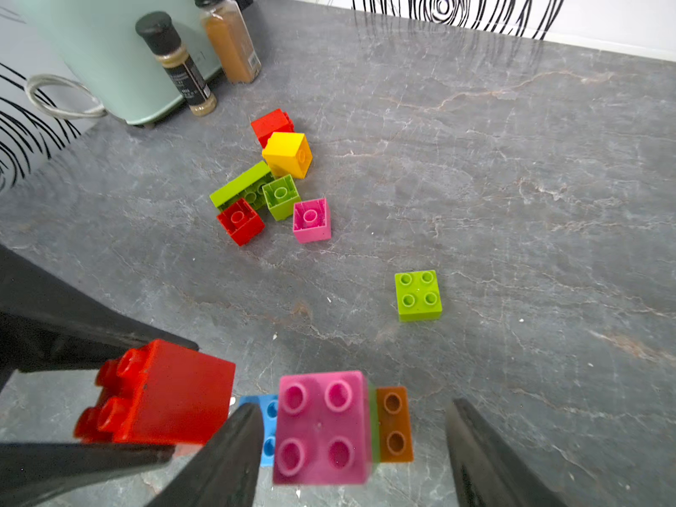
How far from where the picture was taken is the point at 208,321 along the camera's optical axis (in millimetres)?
261

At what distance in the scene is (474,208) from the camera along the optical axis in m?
0.257

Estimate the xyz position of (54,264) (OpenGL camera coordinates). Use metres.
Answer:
(-0.316, -0.011, -0.336)

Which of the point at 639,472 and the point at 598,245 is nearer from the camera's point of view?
the point at 639,472

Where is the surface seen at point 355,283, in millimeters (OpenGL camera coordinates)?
(16, -24, -248)

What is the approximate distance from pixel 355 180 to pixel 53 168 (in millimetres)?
447

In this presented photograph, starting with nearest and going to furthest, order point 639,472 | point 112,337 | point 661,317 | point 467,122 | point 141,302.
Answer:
point 112,337, point 639,472, point 661,317, point 141,302, point 467,122

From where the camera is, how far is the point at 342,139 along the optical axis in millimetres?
338

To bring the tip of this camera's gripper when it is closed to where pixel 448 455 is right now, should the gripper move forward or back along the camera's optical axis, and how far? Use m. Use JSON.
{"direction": "forward", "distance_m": 0.084}

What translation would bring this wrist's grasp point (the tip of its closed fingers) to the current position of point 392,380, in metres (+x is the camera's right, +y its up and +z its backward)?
(0.034, -0.036, -0.111)

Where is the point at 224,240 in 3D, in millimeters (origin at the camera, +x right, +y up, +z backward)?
(-117, 13, -302)

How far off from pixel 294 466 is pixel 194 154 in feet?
1.254

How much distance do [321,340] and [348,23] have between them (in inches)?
18.88

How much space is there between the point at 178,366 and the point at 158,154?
14.63 inches

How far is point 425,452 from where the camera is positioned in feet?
0.598

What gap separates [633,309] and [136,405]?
0.972ft

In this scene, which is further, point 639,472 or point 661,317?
point 661,317

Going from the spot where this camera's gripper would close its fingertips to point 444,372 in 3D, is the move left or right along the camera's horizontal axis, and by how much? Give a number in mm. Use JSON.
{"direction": "right", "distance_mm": 71}

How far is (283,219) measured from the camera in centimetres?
29.9

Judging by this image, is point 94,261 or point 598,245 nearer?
point 598,245

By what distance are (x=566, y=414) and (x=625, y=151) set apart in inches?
9.36

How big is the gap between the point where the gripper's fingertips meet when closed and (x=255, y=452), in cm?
3.3

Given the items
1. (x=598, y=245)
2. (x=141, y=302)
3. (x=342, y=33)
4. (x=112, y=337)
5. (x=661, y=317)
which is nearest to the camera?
(x=112, y=337)

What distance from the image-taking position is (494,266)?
229 millimetres

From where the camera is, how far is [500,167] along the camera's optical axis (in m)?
0.273

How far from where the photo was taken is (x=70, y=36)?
0.325 metres

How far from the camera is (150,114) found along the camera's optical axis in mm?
406
